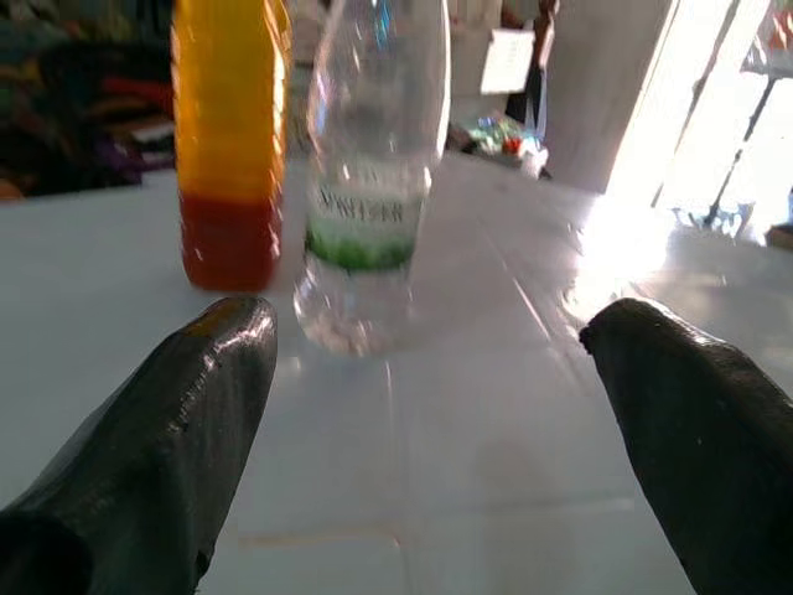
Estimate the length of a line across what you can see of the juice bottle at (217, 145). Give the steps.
Physical span ≈ 5.8 cm
Edges: (176, 145), (284, 145)
Apparent span = 284 - 176 = 108 px
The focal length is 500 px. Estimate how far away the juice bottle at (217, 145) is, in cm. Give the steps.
Depth = focal length * physical span / apparent span = 500 * 5.8 / 108 = 26.9 cm
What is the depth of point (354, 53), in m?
0.218
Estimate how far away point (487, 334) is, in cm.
31.8
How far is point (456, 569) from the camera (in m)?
0.171
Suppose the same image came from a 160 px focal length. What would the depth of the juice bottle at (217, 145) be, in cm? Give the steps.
Depth = focal length * physical span / apparent span = 160 * 5.8 / 108 = 8.6 cm
